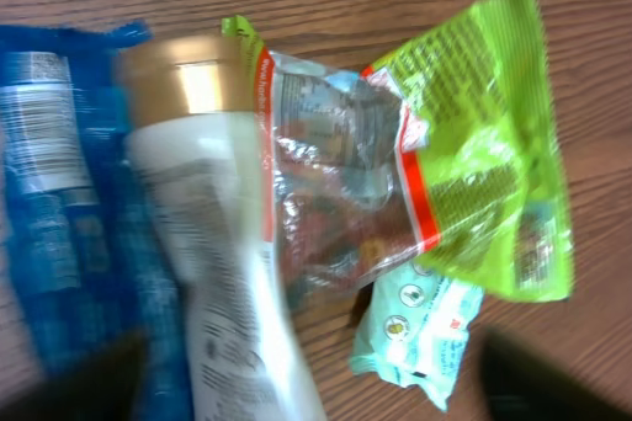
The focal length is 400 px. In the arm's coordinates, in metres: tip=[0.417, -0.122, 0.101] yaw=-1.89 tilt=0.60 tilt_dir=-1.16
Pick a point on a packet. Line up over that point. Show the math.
Packet: at (413, 334)
Spot straight below the gripper: (243, 291)
Offset right in the picture ≈ 0.096 m
Offset up in the picture ≈ -0.039 m
Picture right, in the arm's axes = (cos(yaw), sin(yaw)) = (cos(-1.89), sin(-1.89)) = (-0.314, -0.949)
Picture up, in the arm's axes = (-sin(yaw), cos(yaw)) = (0.949, -0.314)
Move = offset right × picture right + offset up × picture up = 0.096 × (-0.314, -0.949) + (-0.039) × (0.949, -0.314) = (-0.067, -0.079) m
New position = tip + move = (0.417, -0.122) + (-0.067, -0.079) = (0.350, -0.201) m
Distance to move = √((-0.067)² + (-0.079)²) = 0.104 m
Lined up before the move (within 0.02 m)? 0.104 ≥ 0.02, so no
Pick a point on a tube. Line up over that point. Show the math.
Tube: at (194, 144)
Spot straight below the gripper: (243, 291)
Offset right in the picture ≈ -0.016 m
Offset up in the picture ≈ 0.052 m
Picture right, in the arm's axes = (cos(yaw), sin(yaw)) = (cos(-1.89), sin(-1.89)) = (-0.314, -0.949)
Picture up, in the arm's axes = (-sin(yaw), cos(yaw)) = (0.949, -0.314)
Move = offset right × picture right + offset up × picture up = -0.016 × (-0.314, -0.949) + 0.052 × (0.949, -0.314) = (0.054, -0.001) m
New position = tip + move = (0.417, -0.122) + (0.054, -0.001) = (0.471, -0.123) m
Distance to move = √(0.054² + (-0.001)²) = 0.054 m
Lined up before the move (within 0.02 m)? 0.054 ≥ 0.02, so no
